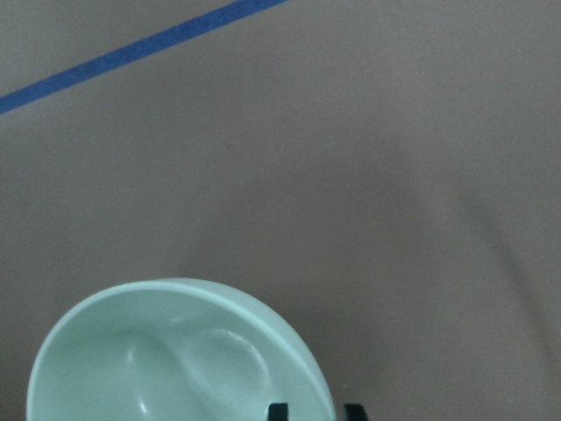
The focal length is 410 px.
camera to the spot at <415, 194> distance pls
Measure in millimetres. around 199 mm
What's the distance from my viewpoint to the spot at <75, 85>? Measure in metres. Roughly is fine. around 0.24 m
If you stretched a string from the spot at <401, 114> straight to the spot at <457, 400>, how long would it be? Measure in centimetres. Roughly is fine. around 14 cm
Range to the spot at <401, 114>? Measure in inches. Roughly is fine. around 8 in
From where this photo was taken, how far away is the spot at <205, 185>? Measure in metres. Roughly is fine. around 0.22 m
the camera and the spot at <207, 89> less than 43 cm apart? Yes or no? yes
